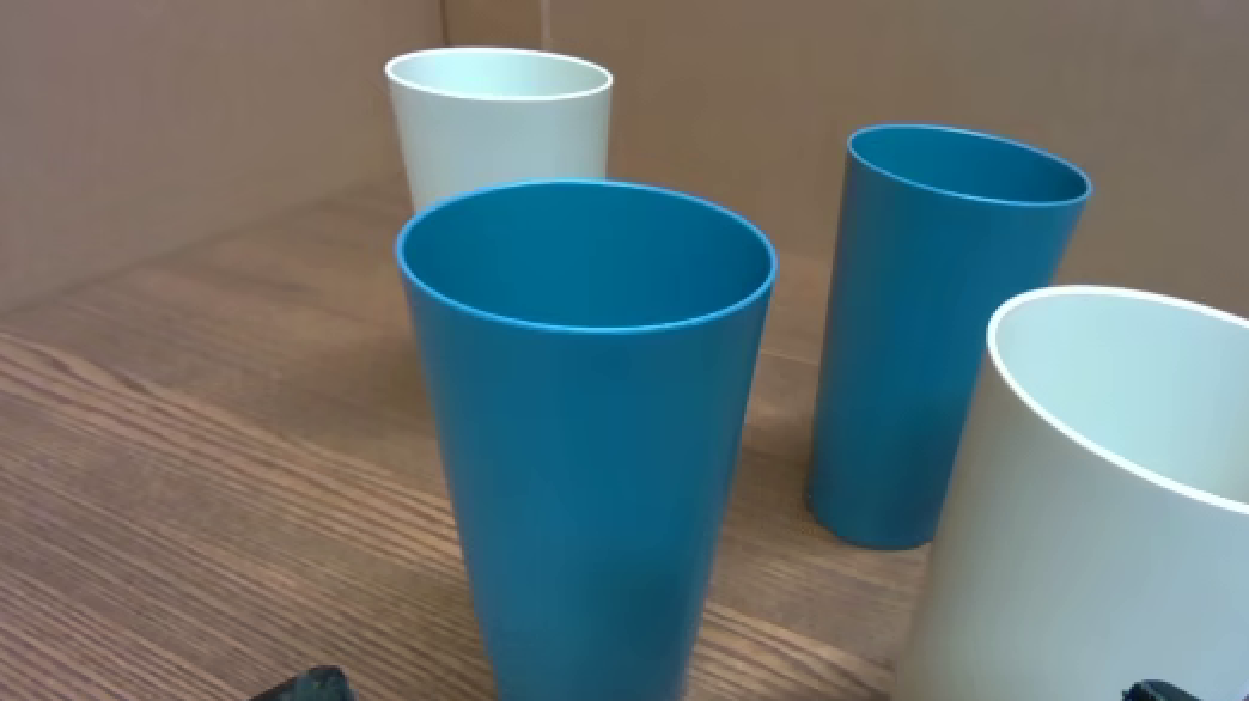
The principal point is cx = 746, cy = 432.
Prompt: Roughly where is the light blue cup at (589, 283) relative to the camera, in centimetres? Use x right, y down, z forward for the axes and give x, y, z.
Response: (-4.7, -4.6, 23.8)

